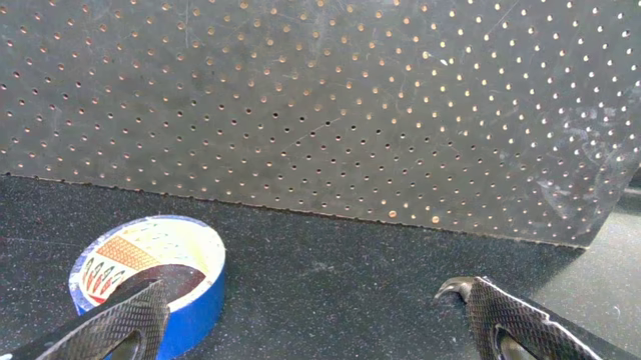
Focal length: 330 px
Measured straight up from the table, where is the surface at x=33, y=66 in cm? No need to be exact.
It's 12 cm up.

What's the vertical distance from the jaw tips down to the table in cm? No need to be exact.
The drop is 14 cm.

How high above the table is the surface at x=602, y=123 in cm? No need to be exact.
It's 15 cm up.

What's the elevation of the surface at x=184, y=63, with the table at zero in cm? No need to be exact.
Its height is 14 cm.

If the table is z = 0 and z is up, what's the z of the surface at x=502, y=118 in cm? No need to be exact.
Its height is 13 cm.

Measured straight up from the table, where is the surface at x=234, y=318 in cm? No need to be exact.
Its height is 0 cm.

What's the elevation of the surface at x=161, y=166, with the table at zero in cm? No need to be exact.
It's 3 cm up.

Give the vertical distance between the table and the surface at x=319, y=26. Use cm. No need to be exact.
Its height is 19 cm.

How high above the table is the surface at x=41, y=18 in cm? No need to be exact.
Its height is 16 cm.

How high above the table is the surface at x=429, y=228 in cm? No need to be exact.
It's 0 cm up.

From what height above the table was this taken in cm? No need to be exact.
It's 22 cm up.

